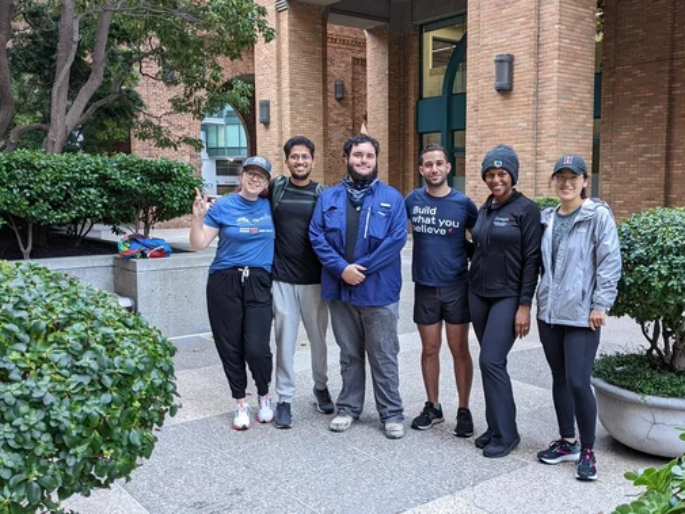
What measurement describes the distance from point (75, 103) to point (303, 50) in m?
9.85

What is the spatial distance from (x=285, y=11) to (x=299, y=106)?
2375mm

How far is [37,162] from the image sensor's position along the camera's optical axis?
7796 millimetres

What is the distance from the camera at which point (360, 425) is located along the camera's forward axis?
5.05m

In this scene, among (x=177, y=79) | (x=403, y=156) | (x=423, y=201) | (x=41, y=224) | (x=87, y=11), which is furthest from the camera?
(x=403, y=156)

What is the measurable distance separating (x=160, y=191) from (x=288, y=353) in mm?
4422

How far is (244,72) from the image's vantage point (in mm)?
25316

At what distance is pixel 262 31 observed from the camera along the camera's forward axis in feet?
34.3

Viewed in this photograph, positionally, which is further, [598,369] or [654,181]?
[654,181]

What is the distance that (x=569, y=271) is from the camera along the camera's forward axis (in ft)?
13.1

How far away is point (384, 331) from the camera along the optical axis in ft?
15.8

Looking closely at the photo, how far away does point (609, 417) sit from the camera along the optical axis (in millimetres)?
4386

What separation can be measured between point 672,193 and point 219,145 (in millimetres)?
55491

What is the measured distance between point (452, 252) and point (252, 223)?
4.46ft

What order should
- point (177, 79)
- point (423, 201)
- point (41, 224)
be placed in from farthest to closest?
point (177, 79) > point (41, 224) > point (423, 201)

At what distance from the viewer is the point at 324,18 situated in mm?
19659

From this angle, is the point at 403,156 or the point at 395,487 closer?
the point at 395,487

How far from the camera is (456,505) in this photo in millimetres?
3742

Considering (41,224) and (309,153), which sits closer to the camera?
(309,153)

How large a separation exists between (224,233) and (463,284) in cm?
164

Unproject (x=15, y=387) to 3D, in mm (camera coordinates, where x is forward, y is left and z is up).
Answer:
(2223, 984, -393)

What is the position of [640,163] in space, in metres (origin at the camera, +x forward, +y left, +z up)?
(15.77, -6.67, 2.09)

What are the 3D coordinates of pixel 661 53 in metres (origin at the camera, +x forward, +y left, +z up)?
(15.28, -6.91, 4.41)
